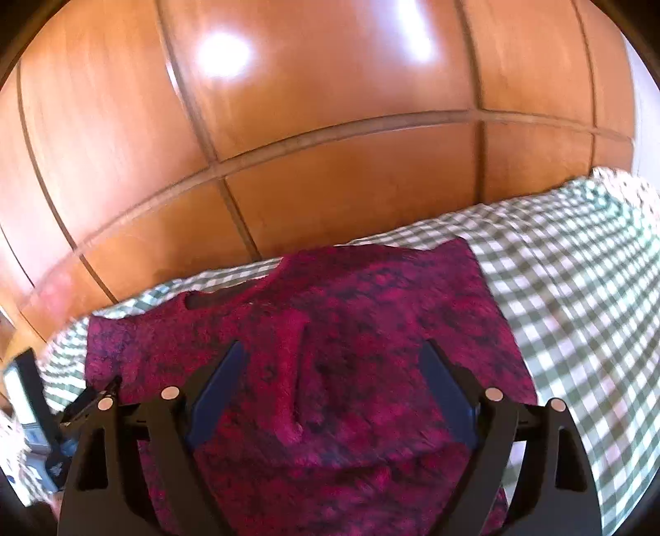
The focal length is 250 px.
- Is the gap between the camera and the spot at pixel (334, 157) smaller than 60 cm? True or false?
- true
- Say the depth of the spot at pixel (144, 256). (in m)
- approximately 0.346 m
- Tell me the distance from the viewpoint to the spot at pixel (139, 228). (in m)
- approximately 0.311 m
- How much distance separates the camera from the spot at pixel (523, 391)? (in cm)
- approximately 11.0 cm
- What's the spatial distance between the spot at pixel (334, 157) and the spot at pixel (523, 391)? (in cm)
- approximately 29.4 cm
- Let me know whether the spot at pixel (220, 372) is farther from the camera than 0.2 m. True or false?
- false
